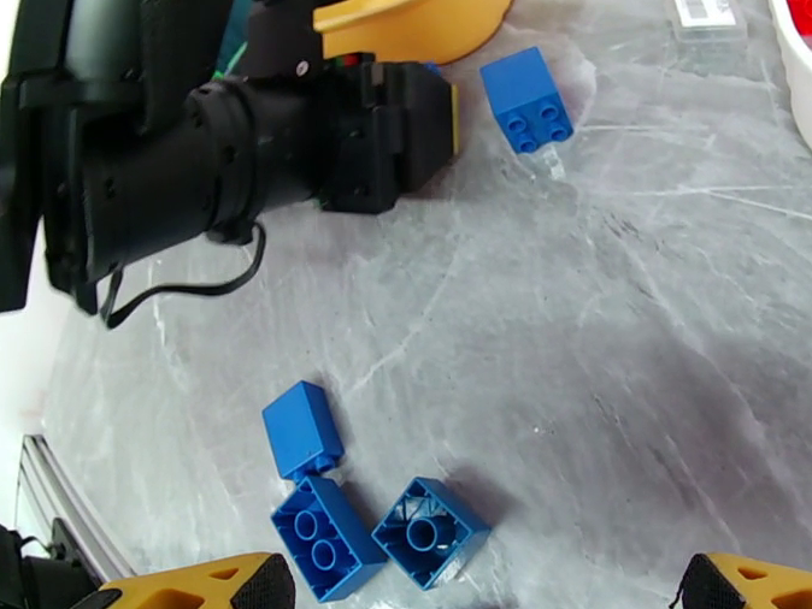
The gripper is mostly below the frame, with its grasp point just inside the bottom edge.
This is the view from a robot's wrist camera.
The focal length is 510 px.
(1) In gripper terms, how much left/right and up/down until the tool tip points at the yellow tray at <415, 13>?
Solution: Adjust 1.5 inches left and 5.2 inches up.
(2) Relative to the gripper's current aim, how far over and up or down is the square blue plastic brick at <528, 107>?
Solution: About 0.7 inches right and 3.1 inches up.
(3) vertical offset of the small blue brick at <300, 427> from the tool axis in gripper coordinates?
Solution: Shift 2.2 inches down.
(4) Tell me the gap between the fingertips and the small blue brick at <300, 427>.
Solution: 6.3 inches, roughly.
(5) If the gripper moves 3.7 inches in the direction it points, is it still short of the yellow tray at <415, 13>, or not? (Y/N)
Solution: Y
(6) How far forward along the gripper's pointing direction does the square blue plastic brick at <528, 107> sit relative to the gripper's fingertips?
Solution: The square blue plastic brick at <528, 107>: 7.0 inches.
